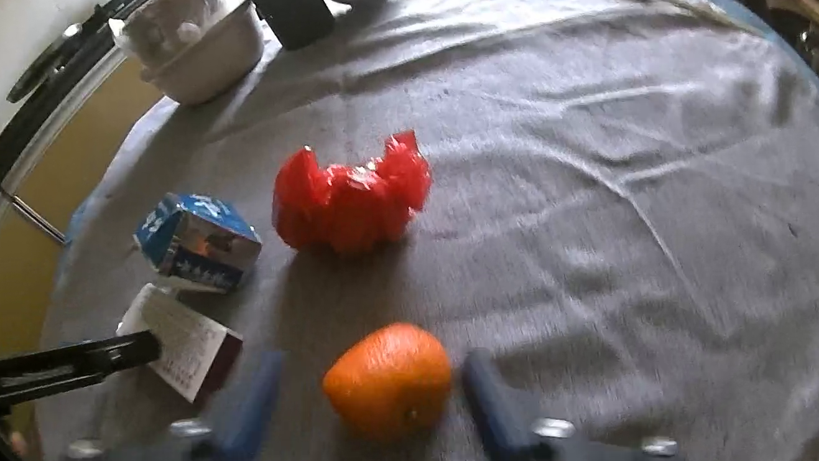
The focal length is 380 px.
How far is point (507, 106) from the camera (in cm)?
22.4
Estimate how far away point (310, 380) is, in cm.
17.7
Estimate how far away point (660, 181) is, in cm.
15.5
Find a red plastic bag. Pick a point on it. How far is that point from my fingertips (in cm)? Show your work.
Where the fingertips would meet: at (370, 358), depth ≈ 12.9 cm
Red plastic bag: at (345, 208), depth ≈ 17.8 cm
Forward = object depth - fingertip depth = 17.8 - 12.9 = 4.9 cm
Right of the fingertips ≈ -1.1 cm
Down from the fingertips ≈ -5.7 cm
Distance = sqrt(forward^2 + right^2 + down^2) = sqrt(4.9^2 + (-1.1)^2 + (-5.7)^2) = 7.6 cm
